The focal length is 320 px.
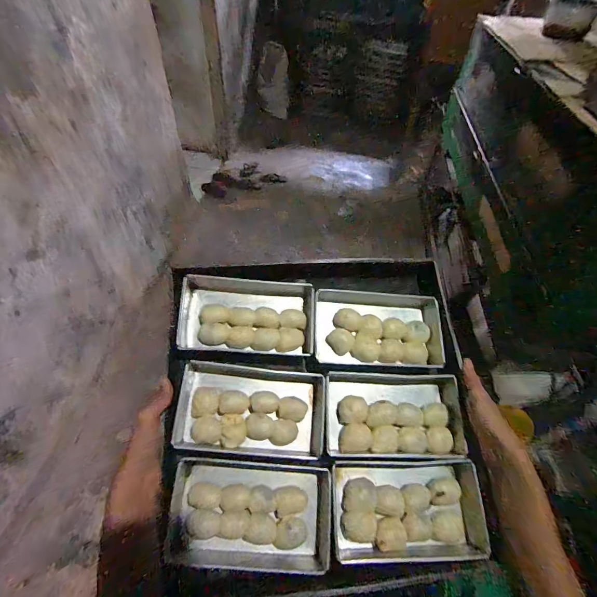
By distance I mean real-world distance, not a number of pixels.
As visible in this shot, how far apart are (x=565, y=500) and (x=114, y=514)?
0.525m

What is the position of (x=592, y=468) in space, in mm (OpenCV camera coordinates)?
(332, 192, 367)

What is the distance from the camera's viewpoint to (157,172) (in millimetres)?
445

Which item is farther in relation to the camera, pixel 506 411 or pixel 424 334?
pixel 424 334

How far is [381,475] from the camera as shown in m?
0.524

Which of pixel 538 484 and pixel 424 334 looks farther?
pixel 424 334

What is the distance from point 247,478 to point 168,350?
8.63 inches

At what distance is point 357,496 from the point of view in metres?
0.470

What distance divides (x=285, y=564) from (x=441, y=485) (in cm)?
24.7

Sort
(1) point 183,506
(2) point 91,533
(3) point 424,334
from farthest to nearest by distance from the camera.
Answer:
(3) point 424,334 > (1) point 183,506 > (2) point 91,533

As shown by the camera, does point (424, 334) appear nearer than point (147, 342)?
No

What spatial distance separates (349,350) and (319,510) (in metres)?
0.240

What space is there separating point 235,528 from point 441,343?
1.352 feet

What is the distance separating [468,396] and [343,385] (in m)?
0.189

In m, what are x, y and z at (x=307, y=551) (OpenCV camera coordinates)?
(0.012, 0.345, 0.442)

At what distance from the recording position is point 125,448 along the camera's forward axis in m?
0.387

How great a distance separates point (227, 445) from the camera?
469 mm

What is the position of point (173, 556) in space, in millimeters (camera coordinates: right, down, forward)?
(-156, 320, 402)

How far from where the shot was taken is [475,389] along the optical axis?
18.93 inches

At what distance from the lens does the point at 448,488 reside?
477mm

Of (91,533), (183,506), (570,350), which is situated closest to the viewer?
(91,533)

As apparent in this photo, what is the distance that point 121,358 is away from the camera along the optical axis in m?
0.400

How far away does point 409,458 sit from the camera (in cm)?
47.2
